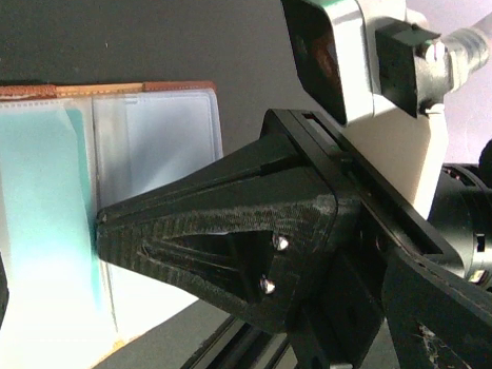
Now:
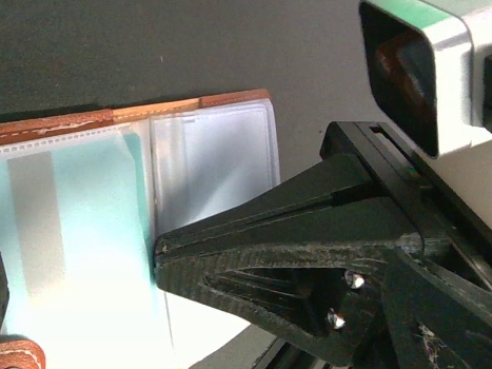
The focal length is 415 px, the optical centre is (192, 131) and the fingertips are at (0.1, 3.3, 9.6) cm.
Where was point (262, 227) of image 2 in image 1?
[196, 196]
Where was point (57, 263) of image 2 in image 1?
out of view
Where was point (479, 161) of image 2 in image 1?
[384, 130]
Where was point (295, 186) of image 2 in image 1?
[229, 161]
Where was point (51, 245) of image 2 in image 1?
out of view
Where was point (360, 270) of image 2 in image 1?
[283, 232]
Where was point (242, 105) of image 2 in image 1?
[185, 93]
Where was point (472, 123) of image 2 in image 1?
[372, 91]
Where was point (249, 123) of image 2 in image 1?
[192, 110]
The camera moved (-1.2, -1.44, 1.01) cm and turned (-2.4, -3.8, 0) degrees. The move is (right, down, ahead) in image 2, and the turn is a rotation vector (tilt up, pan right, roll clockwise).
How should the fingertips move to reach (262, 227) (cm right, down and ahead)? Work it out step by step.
Same point in image 1: (196, 196)
Lens distortion: small
With the camera's turn undone = (196, 196) rotated by (2.4, 3.8, 0) degrees = (223, 178)
Disparity in y = 178 − 227 = -49 px
Pixels from centre = 178 − 131 = 47 px
Depth = (focal length × move down − pixels from centre × move ahead) / disparity = (415 × (-1.44) − 47 × 1.01) / (-49) = (-597.6 − 47.47) / (-49) = -645.07 / (-49) = 13.2 cm
Right of the camera = (x − centre x) × depth / focal length = (262 − 192) × 13.2 / 415 = 2.2 cm
Down from the camera = (y − centre y) × depth / focal length = (227 − 131) × 13.2 / 415 = 3.1 cm
From the fingertips = (right, down, depth) − fingertips = (2.2, 3.1, 13.2) − (0.1, 3.3, 9.6) = (2.1, -0.2, 3.6) cm
If I closed now, would that point be between the fingertips? no
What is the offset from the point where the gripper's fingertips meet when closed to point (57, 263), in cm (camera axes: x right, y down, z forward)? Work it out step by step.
Same point in image 1: out of view, so can't triangulate
Estimated depth ≈ 11.1 cm
Right of the camera = (x − centre x) × depth / focal length = (57 − 192) × 11.1 / 415 = -3.6 cm
Down from the camera = (y − centre y) × depth / focal length = (263 − 131) × 11.1 / 415 = 3.5 cm
From the fingertips = (right, down, depth) − fingertips = (-3.6, 3.5, 11.1) − (0.1, 3.3, 9.6) = (-3.7, 0.2, 1.5) cm
If I closed now, would that point be between the fingertips? maybe
